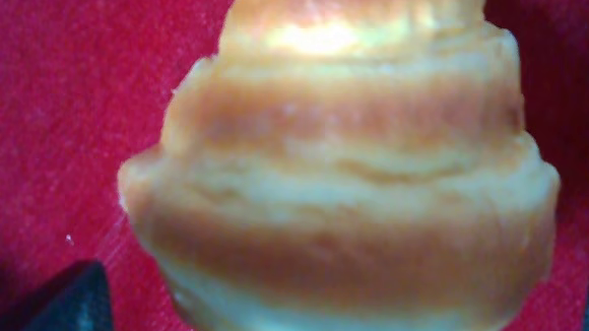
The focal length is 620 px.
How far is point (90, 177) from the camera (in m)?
0.150
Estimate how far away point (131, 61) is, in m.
0.139
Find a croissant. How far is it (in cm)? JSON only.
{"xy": [345, 162], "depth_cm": 9.7}
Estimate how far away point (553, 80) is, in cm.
13.6
